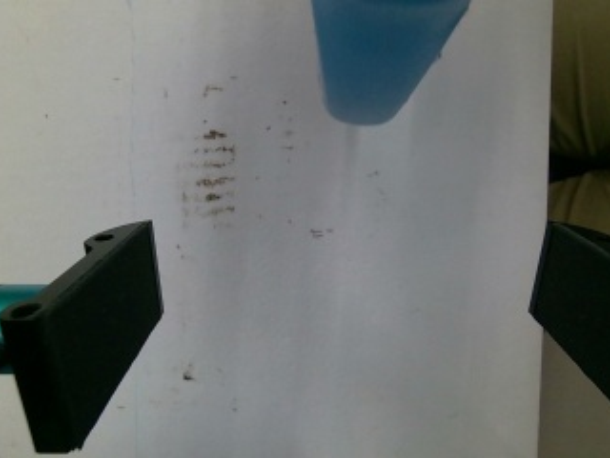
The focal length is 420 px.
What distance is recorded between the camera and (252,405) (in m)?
0.31

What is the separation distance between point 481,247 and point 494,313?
1.93 inches

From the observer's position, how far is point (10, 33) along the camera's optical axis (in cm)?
31.1

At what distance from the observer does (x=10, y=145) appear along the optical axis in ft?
1.03

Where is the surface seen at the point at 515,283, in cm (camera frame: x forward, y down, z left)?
(29.2, 3.9, -15.0)

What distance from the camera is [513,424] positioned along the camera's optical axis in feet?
0.97

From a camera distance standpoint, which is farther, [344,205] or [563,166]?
[563,166]

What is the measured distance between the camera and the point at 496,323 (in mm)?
294

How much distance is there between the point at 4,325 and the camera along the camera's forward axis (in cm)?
6.3

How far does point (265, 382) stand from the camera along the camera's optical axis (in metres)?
0.31

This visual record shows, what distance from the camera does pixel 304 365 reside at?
30.4cm

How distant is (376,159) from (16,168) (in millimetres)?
271

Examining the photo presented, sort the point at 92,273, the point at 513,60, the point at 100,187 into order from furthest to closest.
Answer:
the point at 100,187 > the point at 513,60 > the point at 92,273

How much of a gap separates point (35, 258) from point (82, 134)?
101 millimetres

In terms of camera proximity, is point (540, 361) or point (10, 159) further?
point (10, 159)

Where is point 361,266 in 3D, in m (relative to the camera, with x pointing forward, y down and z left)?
(0.299, 0.027, -0.041)

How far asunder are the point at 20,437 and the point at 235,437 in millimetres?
169
